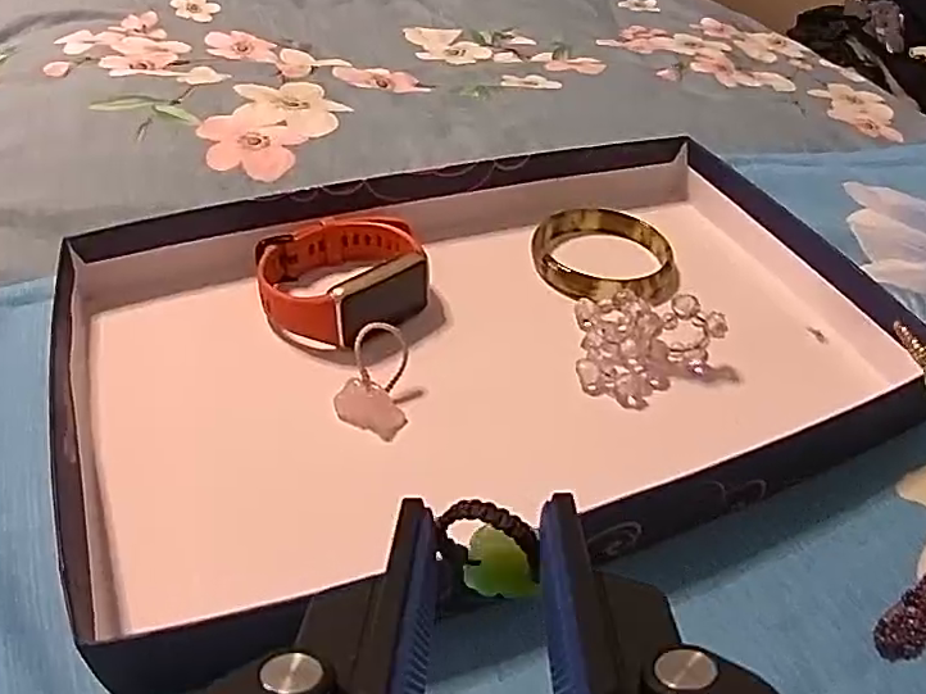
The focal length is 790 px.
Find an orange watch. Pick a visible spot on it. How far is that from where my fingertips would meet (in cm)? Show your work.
Where the fingertips would meet: at (481, 526), depth ≈ 13.1 cm
Orange watch: at (391, 289), depth ≈ 28.6 cm
Ahead = object depth - fingertip depth = 28.6 - 13.1 = 15.5 cm
Right of the fingertips ≈ -3.3 cm
Down from the fingertips ≈ -4.6 cm
Straight-line distance = √(ahead² + right² + down²) = √(15.5² + (-3.3)² + (-4.6)²) = 16.5 cm
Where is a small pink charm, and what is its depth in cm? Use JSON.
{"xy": [362, 404], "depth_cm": 26.4}
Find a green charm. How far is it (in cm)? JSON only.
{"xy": [498, 572], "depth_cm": 13.4}
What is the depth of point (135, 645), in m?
0.157
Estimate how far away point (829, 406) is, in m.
0.279
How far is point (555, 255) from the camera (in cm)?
34.7
